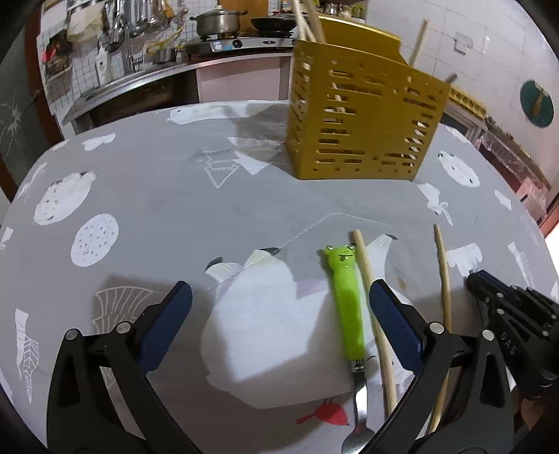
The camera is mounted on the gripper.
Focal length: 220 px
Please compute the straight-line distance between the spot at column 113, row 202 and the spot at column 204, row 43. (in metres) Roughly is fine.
1.05 metres.

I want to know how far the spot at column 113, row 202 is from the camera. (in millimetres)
171 millimetres.

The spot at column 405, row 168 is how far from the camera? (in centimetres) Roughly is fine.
21 centimetres.

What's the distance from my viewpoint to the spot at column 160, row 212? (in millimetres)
168 millimetres.

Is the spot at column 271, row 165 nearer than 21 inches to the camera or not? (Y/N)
Y.

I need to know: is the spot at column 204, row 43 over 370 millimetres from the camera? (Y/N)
Y.

